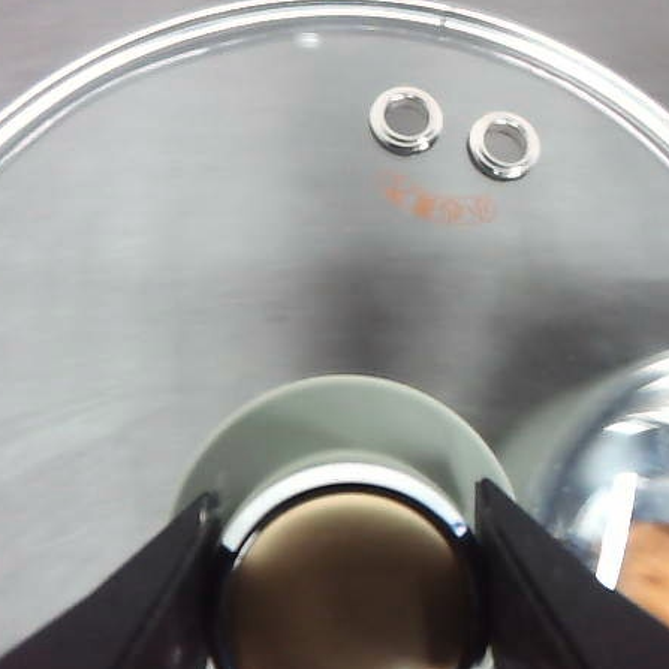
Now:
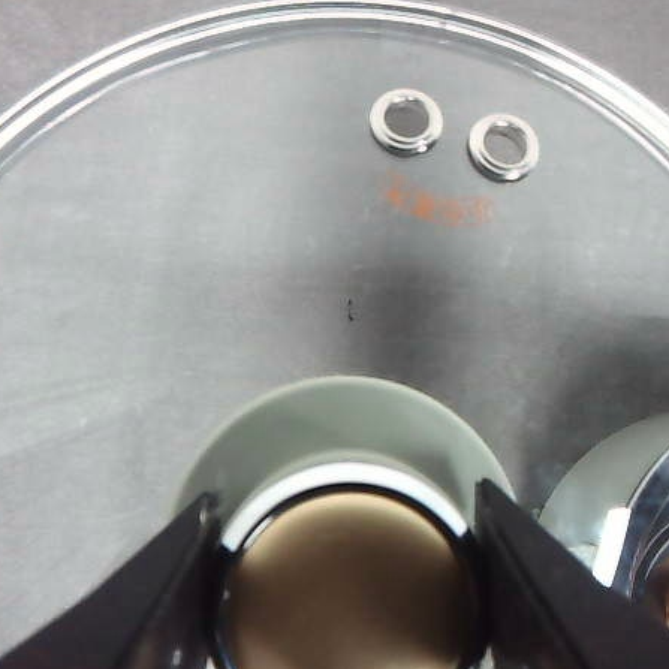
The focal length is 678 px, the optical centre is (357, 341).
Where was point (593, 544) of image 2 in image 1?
hidden
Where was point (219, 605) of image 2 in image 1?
on the gripper
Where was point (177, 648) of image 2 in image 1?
on the gripper
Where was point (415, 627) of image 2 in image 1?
on the gripper
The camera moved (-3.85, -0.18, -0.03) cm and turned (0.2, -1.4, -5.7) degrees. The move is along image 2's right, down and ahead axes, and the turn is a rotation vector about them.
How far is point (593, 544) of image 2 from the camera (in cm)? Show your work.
In image 1: hidden, so can't triangulate
Depth ≈ 31.3 cm
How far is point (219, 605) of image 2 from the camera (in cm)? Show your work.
In image 1: it moves with the camera, so can't triangulate
Depth ≈ 8.4 cm
